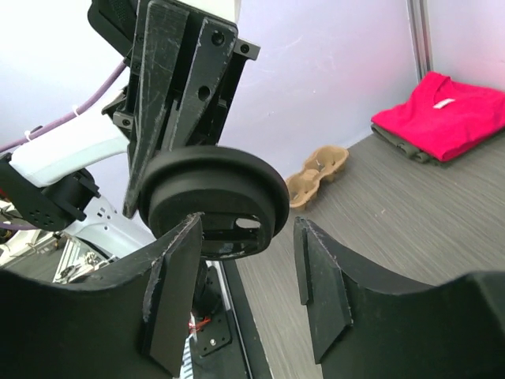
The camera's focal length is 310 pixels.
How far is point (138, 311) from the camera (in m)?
0.066
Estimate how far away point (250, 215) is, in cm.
16.8
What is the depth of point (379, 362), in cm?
5.8
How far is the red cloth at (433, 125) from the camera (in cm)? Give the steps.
Physical size ≈ 23.5 cm
Edges: (403, 150), (482, 87)
Size in the image = √((482 - 403)² + (150 - 87)²) = 101 px
Distance from the camera = focal length × physical size / size in the image = 310 × 23.5 / 101 = 72.1 cm
